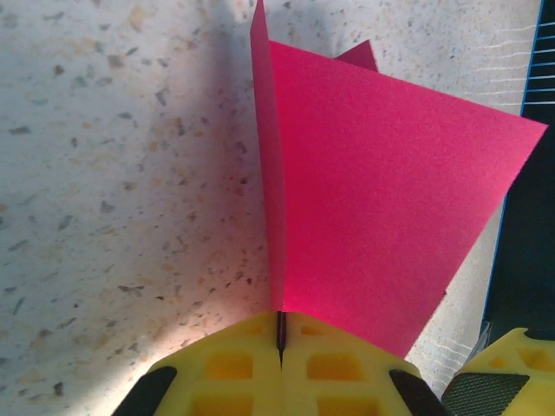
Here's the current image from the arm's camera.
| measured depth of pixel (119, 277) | 8.3 centimetres |
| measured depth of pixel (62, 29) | 6.6 centimetres |
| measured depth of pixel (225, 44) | 9.4 centimetres |
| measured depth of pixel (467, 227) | 10.0 centimetres |
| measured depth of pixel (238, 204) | 10.8 centimetres |
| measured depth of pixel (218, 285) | 10.8 centimetres |
